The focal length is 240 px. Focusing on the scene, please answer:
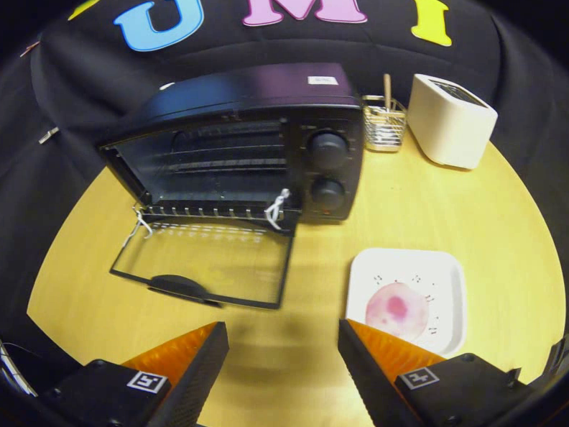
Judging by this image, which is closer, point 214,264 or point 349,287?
point 349,287

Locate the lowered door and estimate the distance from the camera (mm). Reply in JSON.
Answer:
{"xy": [207, 263], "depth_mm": 314}

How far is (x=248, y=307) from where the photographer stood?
26.1 centimetres

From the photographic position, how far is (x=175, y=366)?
0.257 feet

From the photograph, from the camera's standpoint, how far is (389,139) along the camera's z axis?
1.318 ft

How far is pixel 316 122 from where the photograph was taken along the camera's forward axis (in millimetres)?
193

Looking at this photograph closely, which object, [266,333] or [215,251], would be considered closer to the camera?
[266,333]

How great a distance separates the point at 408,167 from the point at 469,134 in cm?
14.2

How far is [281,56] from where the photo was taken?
55.9cm

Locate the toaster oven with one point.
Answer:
(250, 141)

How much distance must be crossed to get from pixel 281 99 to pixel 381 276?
9.60 inches

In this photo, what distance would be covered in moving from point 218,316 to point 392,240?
0.250m

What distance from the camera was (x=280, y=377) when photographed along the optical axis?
0.196 meters

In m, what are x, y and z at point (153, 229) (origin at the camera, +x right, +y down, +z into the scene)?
(-0.235, 0.029, 0.376)

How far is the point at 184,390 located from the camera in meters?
0.059

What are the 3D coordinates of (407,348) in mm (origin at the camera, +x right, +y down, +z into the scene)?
(63, 77, 89)

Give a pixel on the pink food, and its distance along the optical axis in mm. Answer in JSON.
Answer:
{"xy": [397, 310], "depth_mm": 220}

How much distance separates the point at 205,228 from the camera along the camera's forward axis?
0.357 meters

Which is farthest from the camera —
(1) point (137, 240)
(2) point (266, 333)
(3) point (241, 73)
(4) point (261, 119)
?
(1) point (137, 240)

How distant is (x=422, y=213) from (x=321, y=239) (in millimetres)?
158
